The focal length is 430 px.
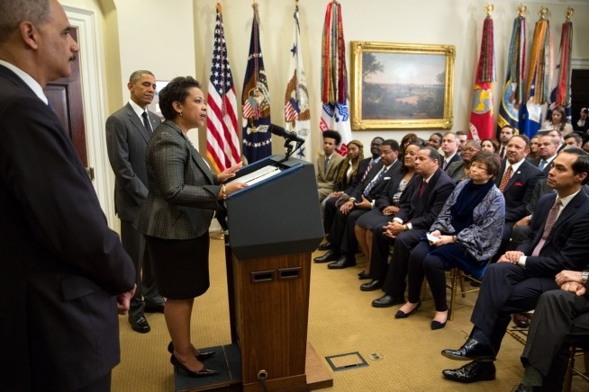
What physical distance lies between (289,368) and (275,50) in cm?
465

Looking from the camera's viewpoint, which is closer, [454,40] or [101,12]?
[101,12]

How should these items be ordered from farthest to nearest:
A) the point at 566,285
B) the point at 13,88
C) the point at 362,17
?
the point at 362,17 → the point at 566,285 → the point at 13,88

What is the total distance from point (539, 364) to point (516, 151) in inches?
91.3

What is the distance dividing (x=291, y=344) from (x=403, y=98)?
514cm

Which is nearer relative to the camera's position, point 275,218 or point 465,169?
point 275,218

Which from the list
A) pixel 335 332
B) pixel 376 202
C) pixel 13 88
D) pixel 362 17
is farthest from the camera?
pixel 362 17

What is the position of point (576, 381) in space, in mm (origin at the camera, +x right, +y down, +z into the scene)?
(1540, 1014, 2371)

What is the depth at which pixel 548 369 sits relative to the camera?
200cm

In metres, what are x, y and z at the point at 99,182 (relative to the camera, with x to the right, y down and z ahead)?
(-1.96, -0.13, 4.37)

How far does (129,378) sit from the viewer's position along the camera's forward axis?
2400mm

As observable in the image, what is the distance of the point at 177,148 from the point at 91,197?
0.84 metres

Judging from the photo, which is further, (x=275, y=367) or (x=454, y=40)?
(x=454, y=40)

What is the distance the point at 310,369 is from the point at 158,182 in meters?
1.26

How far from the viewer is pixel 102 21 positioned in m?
4.43

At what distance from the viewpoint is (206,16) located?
5449 mm

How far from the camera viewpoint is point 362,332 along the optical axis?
297 centimetres

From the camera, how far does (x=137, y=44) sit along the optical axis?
14.8 ft

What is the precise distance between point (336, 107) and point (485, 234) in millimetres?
3297

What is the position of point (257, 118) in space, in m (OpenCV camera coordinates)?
(-0.48, -1.00, 5.59)

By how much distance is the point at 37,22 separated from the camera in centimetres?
100

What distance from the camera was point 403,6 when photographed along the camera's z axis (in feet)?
20.2

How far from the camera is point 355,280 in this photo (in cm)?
400
